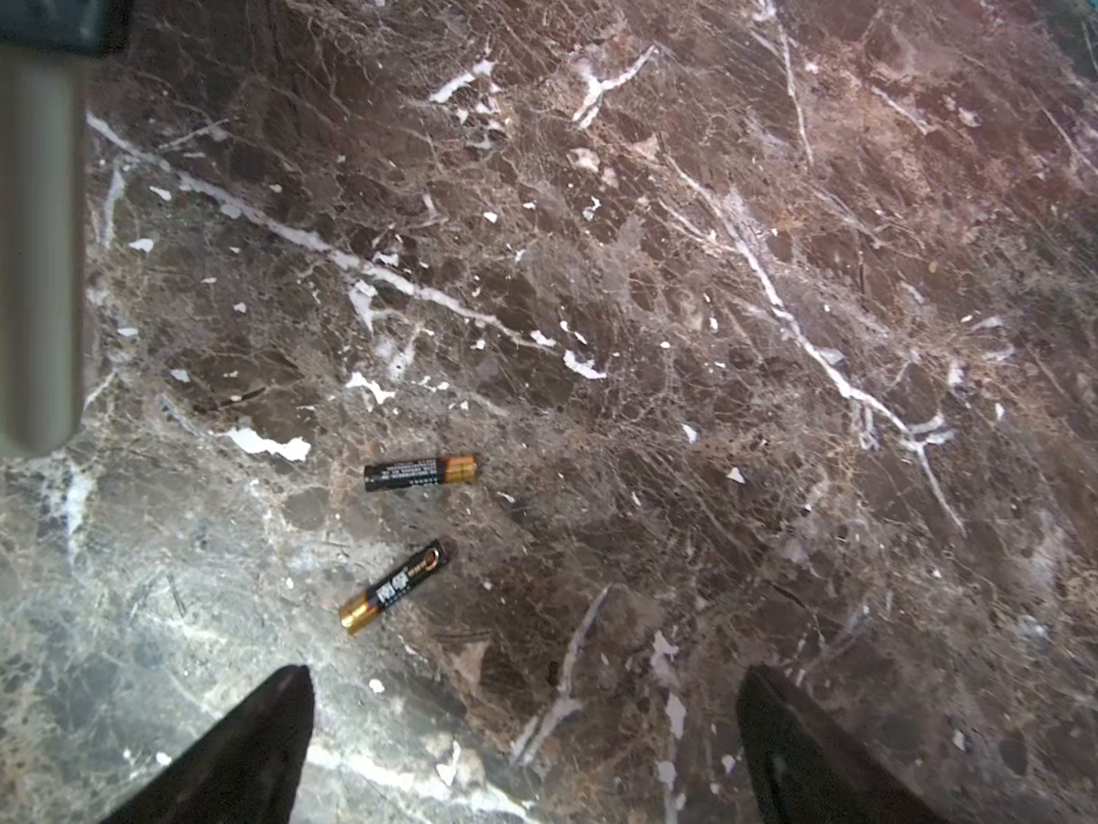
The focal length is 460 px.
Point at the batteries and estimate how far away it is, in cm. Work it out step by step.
Pixel: (421, 472)
Endpoints: (363, 477), (478, 467)
Apparent size = √((478 − 363)² + (477 − 467)²) = 115 px
Real size ≈ 4.4 cm
Depth = focal length × real size ÷ apparent size = 460 × 4.4 ÷ 115 = 17.6 cm
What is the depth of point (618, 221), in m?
0.229
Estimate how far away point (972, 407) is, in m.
0.246
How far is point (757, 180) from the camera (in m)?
0.249
